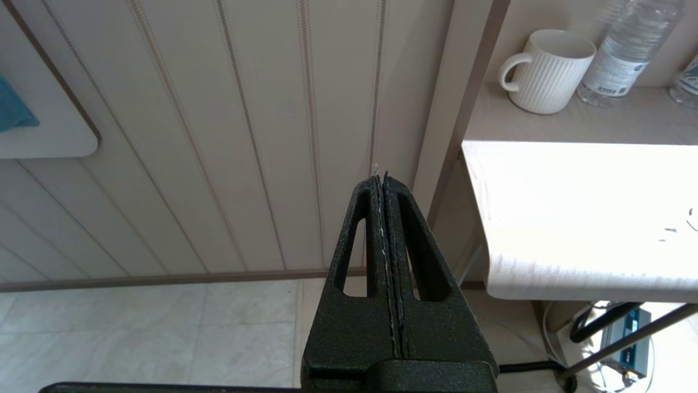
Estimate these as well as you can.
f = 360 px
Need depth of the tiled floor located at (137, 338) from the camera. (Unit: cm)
108.0 cm.

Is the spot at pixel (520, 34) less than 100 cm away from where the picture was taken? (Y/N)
Y.

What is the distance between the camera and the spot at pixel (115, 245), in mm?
1021 mm.

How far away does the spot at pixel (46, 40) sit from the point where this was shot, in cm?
56.6 cm.

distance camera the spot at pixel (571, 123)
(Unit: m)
0.531 m.

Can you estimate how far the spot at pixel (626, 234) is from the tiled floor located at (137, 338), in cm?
123.1 cm.

